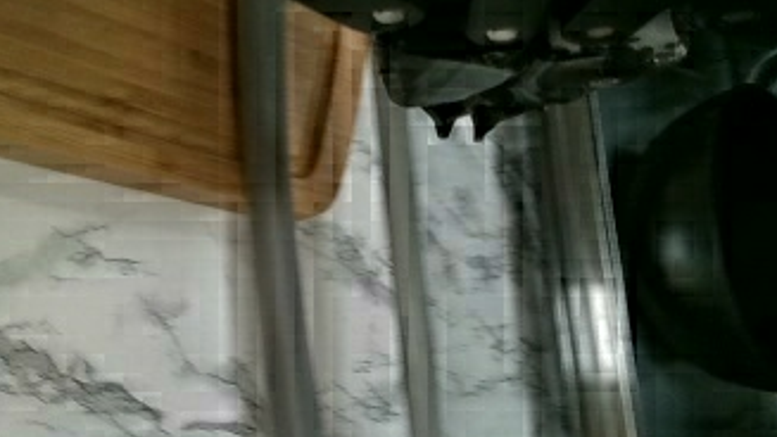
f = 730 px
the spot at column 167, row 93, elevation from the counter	2.0 cm
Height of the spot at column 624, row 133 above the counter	3.5 cm
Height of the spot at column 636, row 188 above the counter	5.3 cm
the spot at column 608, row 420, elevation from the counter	4.1 cm
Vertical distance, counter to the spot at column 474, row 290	0.0 cm
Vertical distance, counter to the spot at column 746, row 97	9.7 cm
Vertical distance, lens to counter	25.7 cm
